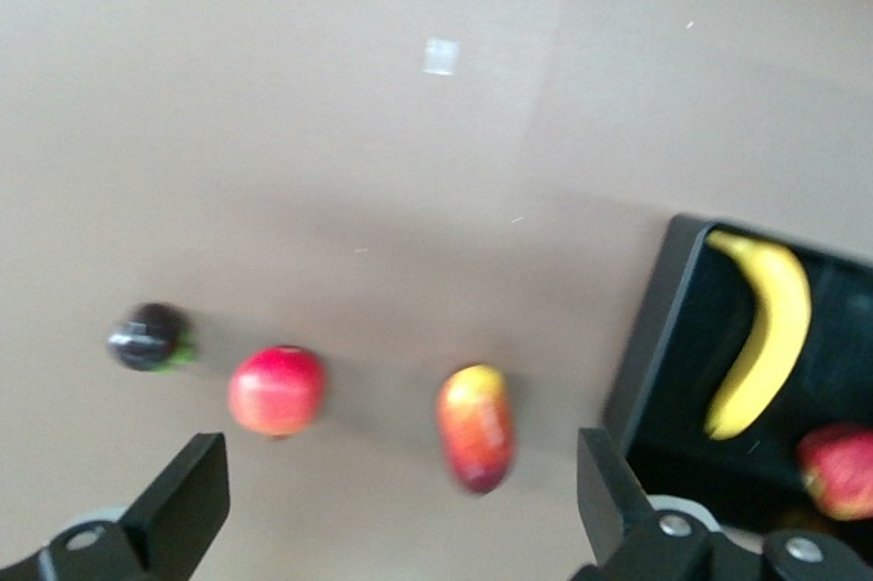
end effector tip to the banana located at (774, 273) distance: 442mm
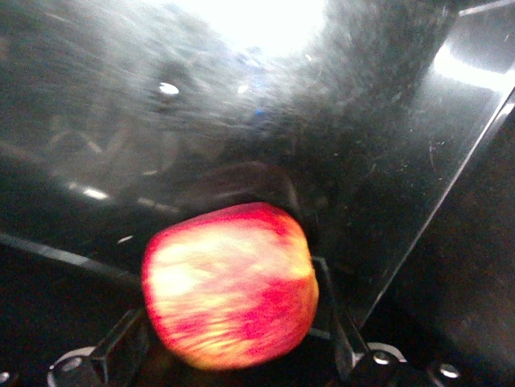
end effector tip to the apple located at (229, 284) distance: 53mm
